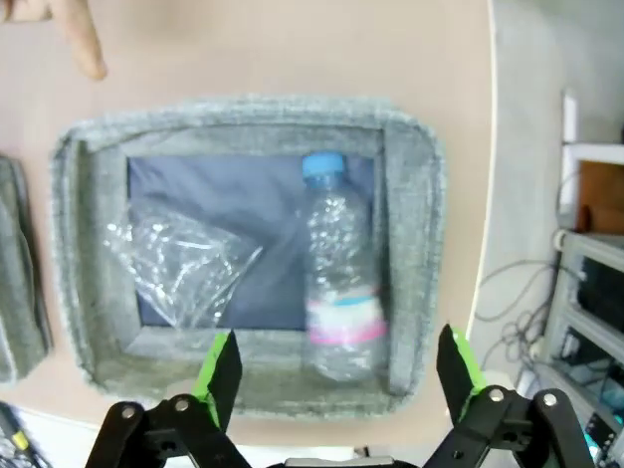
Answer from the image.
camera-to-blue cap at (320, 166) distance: 28.6cm
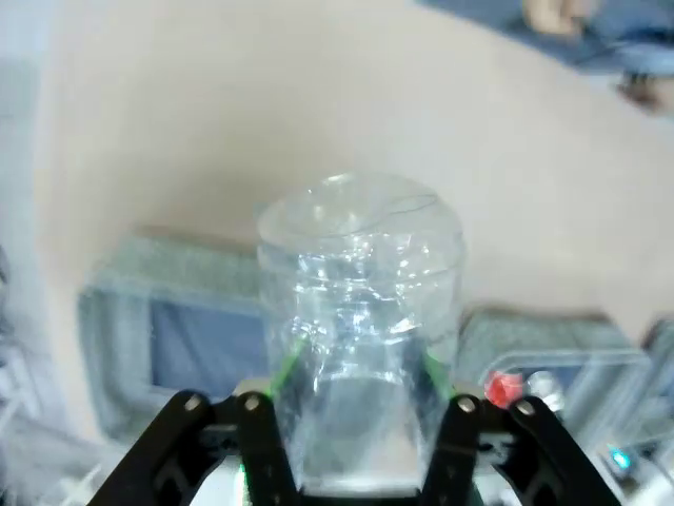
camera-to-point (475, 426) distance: 9.3cm
